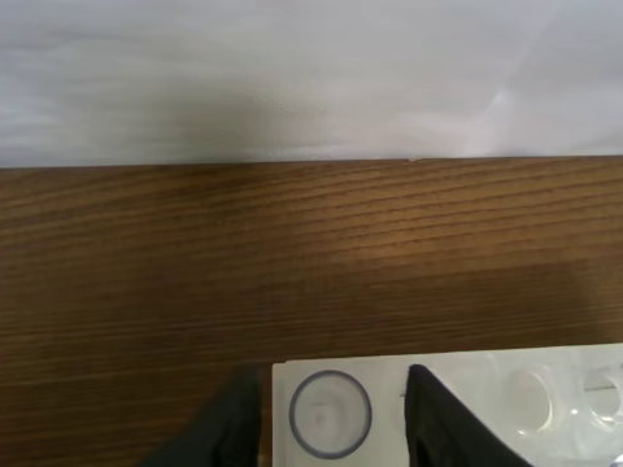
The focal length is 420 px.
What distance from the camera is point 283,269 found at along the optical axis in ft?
0.79

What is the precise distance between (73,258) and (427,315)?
19.9cm

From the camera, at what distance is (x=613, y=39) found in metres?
0.20

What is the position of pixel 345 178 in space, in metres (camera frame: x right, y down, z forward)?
(0.022, -0.035, 0.269)

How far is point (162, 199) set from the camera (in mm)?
258

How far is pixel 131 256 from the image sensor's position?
0.24m

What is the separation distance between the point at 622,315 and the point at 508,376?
0.16m

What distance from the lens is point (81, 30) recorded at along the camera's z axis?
0.616ft

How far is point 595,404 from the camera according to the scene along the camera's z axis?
0.411 ft

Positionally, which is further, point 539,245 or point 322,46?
point 539,245

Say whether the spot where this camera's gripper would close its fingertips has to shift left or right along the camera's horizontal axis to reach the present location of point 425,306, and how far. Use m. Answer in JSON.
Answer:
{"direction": "right", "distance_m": 0.059}

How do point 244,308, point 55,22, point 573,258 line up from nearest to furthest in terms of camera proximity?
point 55,22, point 244,308, point 573,258

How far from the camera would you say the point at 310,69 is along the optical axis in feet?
0.69

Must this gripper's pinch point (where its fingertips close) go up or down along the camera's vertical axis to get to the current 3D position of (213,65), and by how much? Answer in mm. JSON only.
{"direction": "up", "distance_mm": 118}

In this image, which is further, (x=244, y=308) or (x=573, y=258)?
(x=573, y=258)

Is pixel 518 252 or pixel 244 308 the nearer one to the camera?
pixel 244 308

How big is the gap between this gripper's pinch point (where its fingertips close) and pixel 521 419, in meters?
0.07

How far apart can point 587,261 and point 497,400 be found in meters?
0.17

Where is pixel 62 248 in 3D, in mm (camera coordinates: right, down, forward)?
(-139, 8, 241)

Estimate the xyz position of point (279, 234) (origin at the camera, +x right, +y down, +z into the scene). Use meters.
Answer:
(-0.018, 0.000, 0.249)

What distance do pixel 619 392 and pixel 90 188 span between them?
0.910 ft

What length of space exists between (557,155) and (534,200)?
4.6 centimetres

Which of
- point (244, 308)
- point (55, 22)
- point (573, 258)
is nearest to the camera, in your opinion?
point (55, 22)

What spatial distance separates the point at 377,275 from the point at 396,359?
113 millimetres

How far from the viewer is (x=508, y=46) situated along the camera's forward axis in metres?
0.20

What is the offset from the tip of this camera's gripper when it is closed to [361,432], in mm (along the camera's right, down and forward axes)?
(10, 22, 24)

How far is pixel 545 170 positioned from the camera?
0.28m
